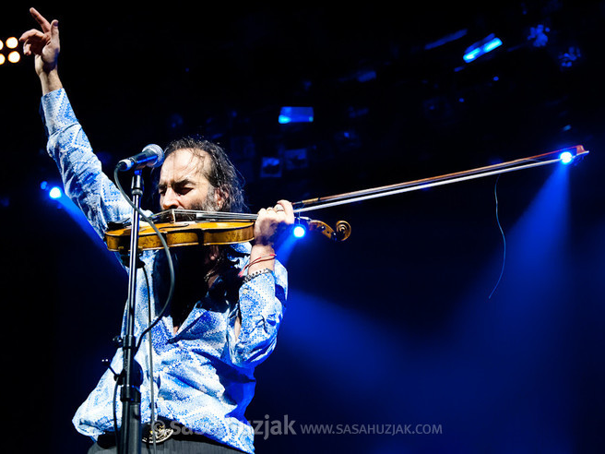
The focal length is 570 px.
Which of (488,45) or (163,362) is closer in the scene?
(163,362)

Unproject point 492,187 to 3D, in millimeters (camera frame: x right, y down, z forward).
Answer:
(1463, -303, 4393)

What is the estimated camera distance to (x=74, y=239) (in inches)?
176

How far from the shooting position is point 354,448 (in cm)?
428

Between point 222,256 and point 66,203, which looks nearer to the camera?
point 222,256

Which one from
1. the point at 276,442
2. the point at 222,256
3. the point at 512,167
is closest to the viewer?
the point at 222,256

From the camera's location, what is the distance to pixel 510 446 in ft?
13.7

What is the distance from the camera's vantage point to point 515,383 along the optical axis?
4.24 metres

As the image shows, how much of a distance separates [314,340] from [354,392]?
19.7 inches

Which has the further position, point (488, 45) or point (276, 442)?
point (276, 442)

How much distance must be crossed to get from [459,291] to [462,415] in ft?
3.04

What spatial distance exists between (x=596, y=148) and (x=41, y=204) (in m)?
4.12

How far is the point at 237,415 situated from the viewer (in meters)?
1.83

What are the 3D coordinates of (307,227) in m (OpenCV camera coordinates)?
(0.02, 0.00, 2.24)

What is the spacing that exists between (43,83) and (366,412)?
3.24 meters

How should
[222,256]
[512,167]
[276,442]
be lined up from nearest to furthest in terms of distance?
[222,256] < [512,167] < [276,442]

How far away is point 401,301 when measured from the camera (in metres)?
4.49

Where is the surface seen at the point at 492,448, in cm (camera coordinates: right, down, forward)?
(140, 162, 418)

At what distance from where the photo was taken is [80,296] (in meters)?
4.46

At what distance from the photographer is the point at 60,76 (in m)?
3.75

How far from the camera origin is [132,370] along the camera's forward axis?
145cm

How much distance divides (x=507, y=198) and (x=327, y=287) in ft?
5.09

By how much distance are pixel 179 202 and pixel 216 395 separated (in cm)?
80
